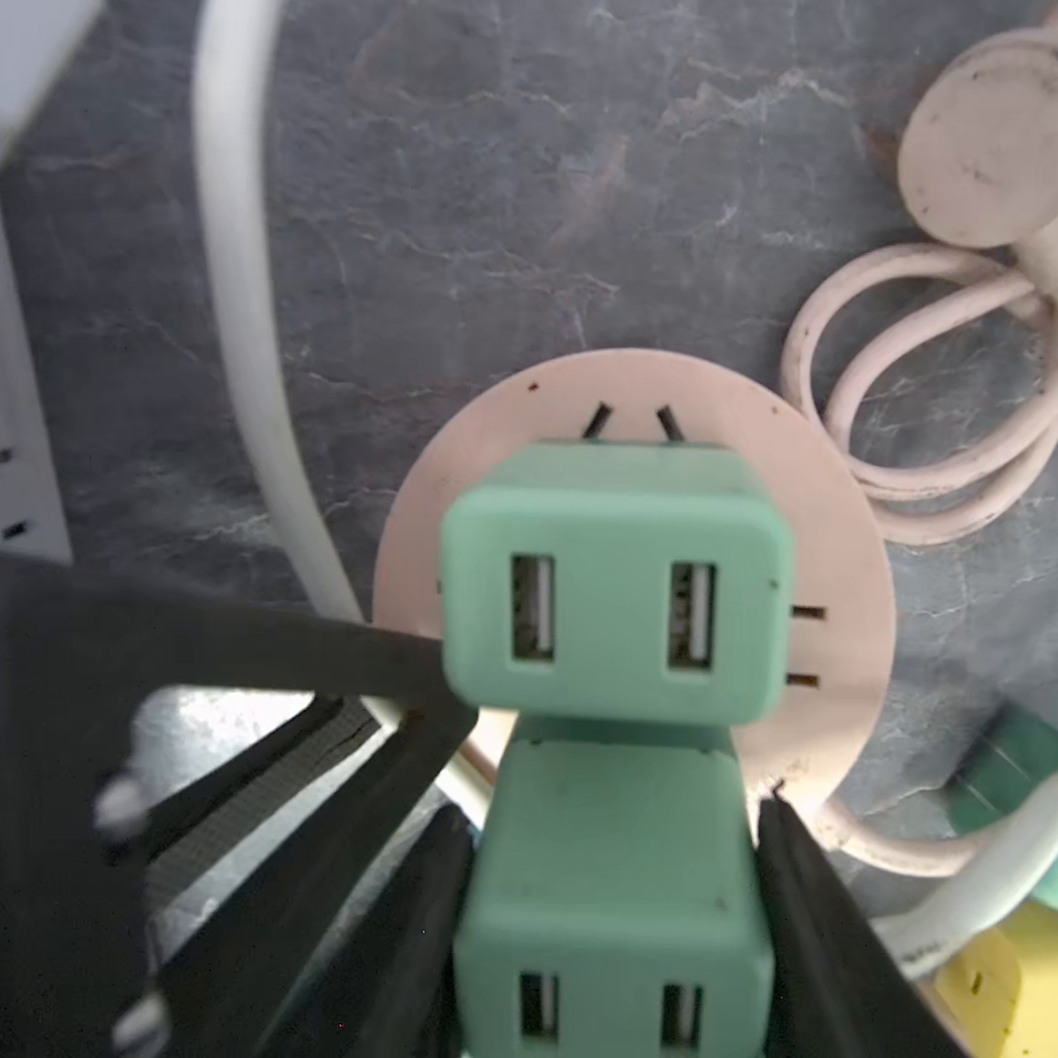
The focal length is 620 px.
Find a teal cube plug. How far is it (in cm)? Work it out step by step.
Position in the image: (682, 557)
Edge pixels: (441, 574), (791, 588)
Size in the image = sqrt((791 - 441)^2 + (588 - 574)^2) = 350 px
Real size: about 3.8 cm
Distance = focal length * real size / size in the image = 620 * 3.8 / 350 = 6.7 cm
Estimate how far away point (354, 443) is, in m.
0.139
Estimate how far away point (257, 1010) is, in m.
0.071
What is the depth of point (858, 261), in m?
0.150
